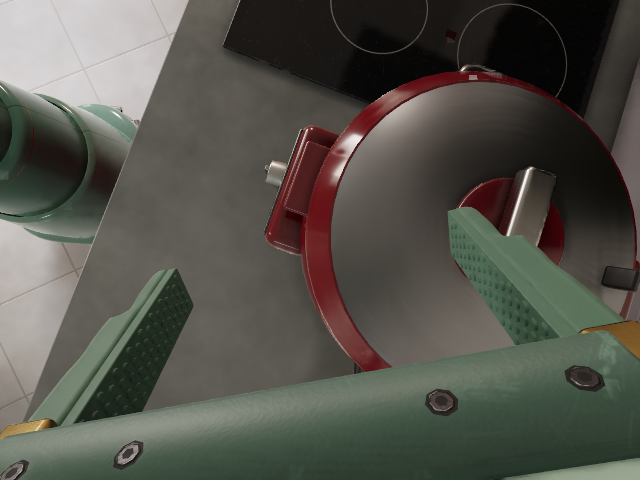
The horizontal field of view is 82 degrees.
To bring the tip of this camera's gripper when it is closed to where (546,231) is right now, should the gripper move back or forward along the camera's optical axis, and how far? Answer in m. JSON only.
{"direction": "forward", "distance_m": 0.114}

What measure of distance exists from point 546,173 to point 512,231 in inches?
1.84

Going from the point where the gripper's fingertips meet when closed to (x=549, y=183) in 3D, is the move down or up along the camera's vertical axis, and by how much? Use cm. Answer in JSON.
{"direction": "up", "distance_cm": 4.7}

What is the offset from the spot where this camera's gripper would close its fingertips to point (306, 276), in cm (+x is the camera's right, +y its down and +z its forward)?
(-0.9, 2.4, 17.1)

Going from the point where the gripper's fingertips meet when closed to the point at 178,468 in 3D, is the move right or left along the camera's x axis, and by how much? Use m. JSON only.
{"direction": "left", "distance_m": 0.019}

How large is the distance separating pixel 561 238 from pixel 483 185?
7.0cm

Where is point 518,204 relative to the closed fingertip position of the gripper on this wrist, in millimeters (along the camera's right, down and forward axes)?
(136, -32, 96)

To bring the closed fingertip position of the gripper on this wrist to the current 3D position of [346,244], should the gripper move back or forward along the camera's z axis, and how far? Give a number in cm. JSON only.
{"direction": "forward", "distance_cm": 12.4}

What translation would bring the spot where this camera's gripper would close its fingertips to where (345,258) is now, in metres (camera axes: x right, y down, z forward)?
(0.022, 0.005, 0.124)

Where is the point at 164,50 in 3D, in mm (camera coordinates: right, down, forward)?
(-603, -734, 1429)

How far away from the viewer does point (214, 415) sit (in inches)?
2.47

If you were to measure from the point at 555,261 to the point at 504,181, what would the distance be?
6.9 cm

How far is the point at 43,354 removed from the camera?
4.417 ft

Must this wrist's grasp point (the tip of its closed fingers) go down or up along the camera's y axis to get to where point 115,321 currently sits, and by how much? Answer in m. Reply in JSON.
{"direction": "down", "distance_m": 0.019}

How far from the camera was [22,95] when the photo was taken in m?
0.729

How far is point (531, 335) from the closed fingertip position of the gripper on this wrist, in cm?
8.4

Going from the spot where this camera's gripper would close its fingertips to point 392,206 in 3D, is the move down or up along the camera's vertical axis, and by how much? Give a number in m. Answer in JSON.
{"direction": "up", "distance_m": 0.033}

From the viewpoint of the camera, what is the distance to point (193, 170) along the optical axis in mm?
530

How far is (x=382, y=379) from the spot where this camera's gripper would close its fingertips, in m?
0.093

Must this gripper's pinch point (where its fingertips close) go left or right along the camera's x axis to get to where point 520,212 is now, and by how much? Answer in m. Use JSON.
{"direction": "right", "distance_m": 0.137}
